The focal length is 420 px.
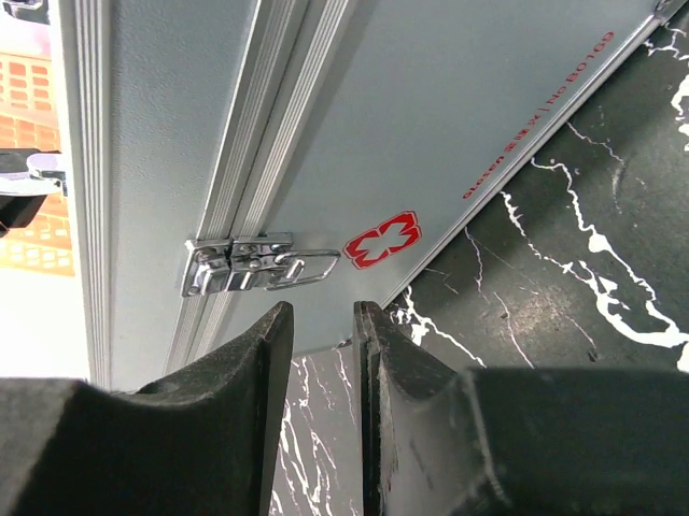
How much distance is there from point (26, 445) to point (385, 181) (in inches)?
5.04

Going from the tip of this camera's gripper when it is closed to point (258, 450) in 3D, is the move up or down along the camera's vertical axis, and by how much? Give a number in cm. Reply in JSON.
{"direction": "down", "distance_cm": 2.3}

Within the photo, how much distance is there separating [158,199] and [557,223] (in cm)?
14.5

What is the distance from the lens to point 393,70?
0.105 metres

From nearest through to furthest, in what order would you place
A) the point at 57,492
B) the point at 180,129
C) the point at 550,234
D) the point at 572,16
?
the point at 57,492, the point at 180,129, the point at 572,16, the point at 550,234

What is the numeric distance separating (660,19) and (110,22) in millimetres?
152

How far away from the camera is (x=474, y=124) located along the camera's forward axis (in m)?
0.138

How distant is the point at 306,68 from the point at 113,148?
46 millimetres

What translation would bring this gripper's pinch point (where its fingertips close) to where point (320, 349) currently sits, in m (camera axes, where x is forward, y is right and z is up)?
(0.131, -0.008, -0.041)

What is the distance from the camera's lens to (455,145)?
14.4 centimetres

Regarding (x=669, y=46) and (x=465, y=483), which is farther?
(x=669, y=46)

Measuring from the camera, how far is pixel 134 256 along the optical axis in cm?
12.5

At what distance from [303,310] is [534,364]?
109 mm

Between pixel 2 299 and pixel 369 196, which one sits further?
pixel 2 299

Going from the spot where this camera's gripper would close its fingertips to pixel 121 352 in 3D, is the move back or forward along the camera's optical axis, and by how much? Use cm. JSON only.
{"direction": "forward", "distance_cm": 2.3}

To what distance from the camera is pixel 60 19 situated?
69 millimetres

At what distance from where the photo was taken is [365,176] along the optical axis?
0.454 feet

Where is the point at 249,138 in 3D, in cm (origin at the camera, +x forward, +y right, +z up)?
(10.4, -2.4, 3.1)

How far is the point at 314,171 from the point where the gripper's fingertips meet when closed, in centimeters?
5.0

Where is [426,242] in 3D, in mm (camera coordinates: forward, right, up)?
(203, 39, 9)

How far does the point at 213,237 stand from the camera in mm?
132

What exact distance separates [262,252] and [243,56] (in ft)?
0.234

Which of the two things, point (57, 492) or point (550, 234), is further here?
point (550, 234)

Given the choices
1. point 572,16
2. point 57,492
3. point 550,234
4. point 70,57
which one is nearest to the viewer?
point 57,492

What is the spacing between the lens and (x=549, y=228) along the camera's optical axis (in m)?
0.170

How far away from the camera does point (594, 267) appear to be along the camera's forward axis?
0.516 feet

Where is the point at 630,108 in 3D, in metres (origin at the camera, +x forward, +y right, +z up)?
(0.142, 0.097, 0.052)
